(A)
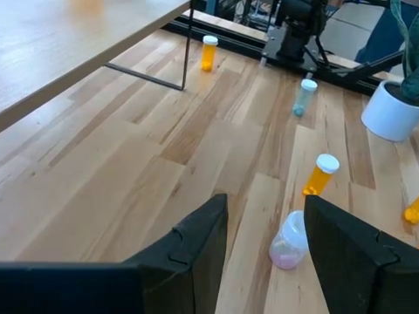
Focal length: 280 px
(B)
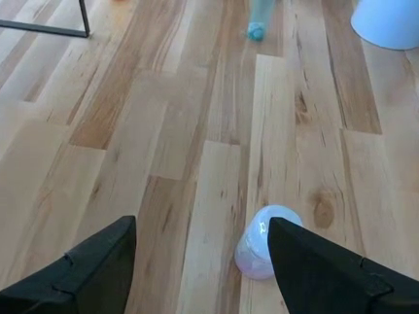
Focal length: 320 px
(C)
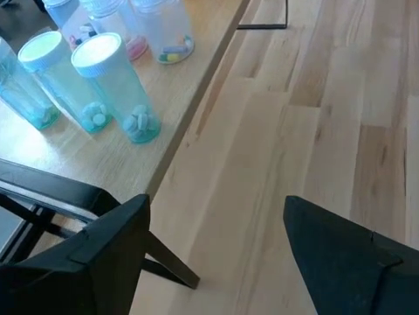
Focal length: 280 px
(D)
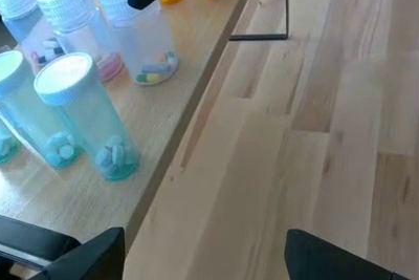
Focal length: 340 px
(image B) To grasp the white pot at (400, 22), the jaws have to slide right.
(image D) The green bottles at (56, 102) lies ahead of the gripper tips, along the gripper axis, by 0.041 m.
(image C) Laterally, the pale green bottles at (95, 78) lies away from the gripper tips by 0.059 m to the left.
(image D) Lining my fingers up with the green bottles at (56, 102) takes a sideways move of 0.060 m to the left.
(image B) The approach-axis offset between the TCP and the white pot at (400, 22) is 0.313 m.
